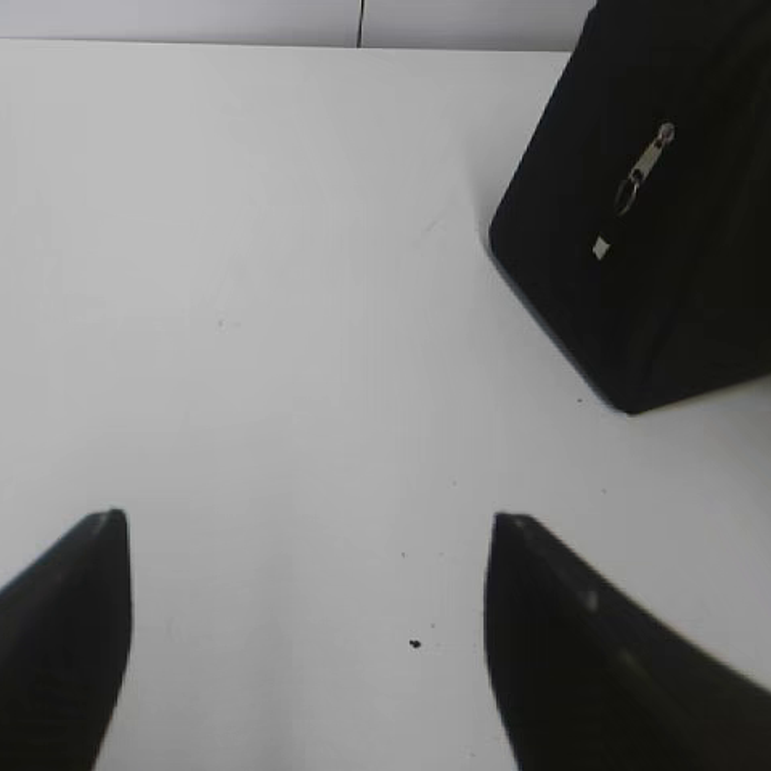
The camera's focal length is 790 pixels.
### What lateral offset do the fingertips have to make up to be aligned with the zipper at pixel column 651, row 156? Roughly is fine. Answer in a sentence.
The lateral shift required before the jaws line up with the zipper at pixel column 651, row 156 is 17 cm to the right.

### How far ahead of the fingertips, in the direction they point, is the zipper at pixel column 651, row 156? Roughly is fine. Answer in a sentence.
Looking down the gripper's axis, the fingertips are behind the zipper at pixel column 651, row 156 by 29 cm.

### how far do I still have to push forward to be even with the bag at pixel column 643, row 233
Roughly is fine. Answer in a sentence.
Moving straight along its axis, the tool tip reaches the level of the bag at pixel column 643, row 233 after 28 cm.

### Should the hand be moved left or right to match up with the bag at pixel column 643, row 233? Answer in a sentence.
Aligning the TCP with the bag at pixel column 643, row 233 requires a shift to the right.

